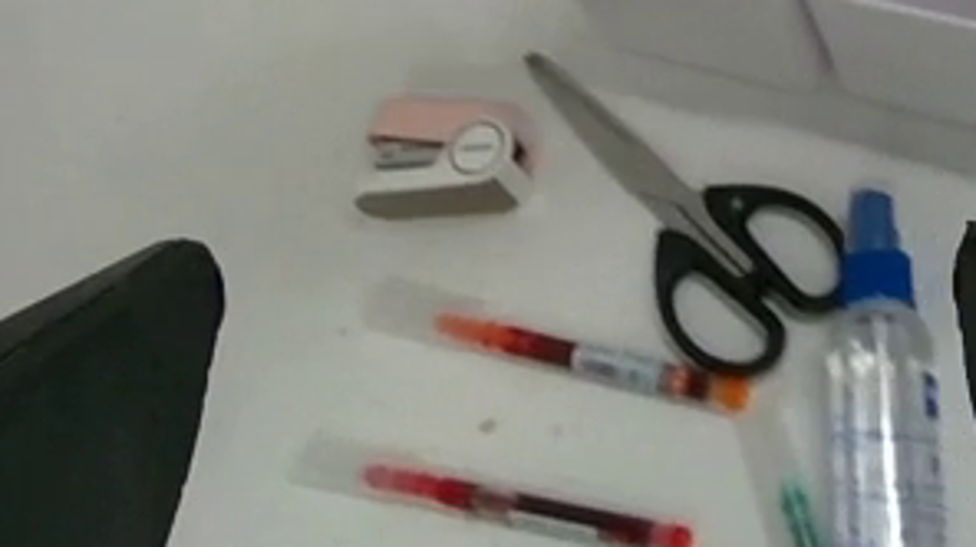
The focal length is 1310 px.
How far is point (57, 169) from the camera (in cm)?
55.0
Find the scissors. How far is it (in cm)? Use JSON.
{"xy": [707, 245], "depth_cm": 43.5}
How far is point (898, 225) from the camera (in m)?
0.420
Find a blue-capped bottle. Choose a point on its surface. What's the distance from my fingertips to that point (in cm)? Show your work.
Where the fingertips would meet: at (584, 267), depth ~ 14.9 cm
Blue-capped bottle: at (882, 377), depth ~ 37.2 cm
Ahead = object depth - fingertip depth = 37.2 - 14.9 = 22.3 cm
Right of the fingertips ~ 7.7 cm
Down from the fingertips ~ 6.0 cm
Distance = sqrt(ahead**2 + right**2 + down**2) = sqrt(22.3**2 + 7.7**2 + 6.0**2) = 24.3 cm
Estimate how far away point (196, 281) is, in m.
0.143
